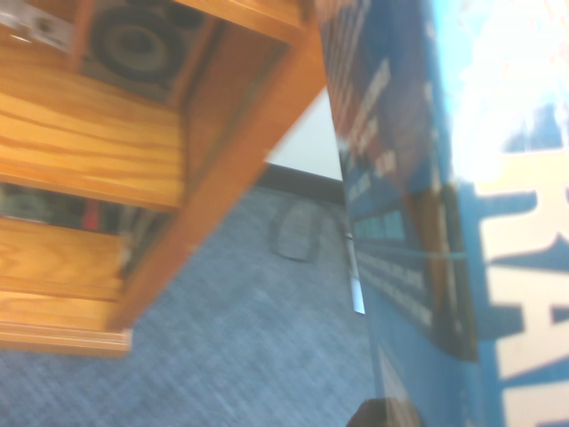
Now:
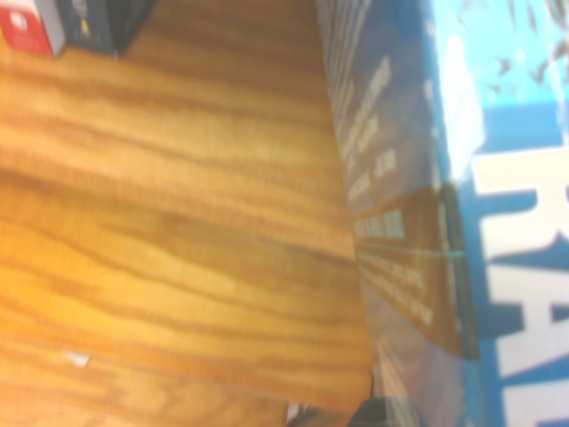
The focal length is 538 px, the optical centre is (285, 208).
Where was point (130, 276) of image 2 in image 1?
out of view
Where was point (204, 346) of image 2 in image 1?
[41, 160]
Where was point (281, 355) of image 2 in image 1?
[107, 167]
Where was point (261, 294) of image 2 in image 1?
[86, 124]
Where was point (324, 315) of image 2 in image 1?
[141, 140]
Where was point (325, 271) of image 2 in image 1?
[139, 110]
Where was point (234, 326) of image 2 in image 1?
[65, 146]
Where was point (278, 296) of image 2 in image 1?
[101, 126]
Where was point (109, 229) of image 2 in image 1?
out of view
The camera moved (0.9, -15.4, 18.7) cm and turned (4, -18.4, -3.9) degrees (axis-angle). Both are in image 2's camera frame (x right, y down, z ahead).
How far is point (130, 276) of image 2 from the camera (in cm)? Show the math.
Match in image 1: out of view, so can't triangulate
Depth by eye ≈ 53.2 cm
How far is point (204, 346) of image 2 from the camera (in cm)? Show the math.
Match in image 1: (41, 160)
Lens distortion: small
Corrected for the turn = (41, 160) rotated by (-4, 18.4, 3.9) degrees = (231, 191)
Disparity in y = 191 − 346 = -155 px
Pixels from centre = 191 − 208 = -17 px
Depth = (focal length × move down − pixels from centre × move ahead) / disparity = (538 × (-15.4) − (-17) × 18.7) / (-155) = (-8285.2 − (-317.9)) / (-155) = -7967.3 / (-155) = 51.4 cm
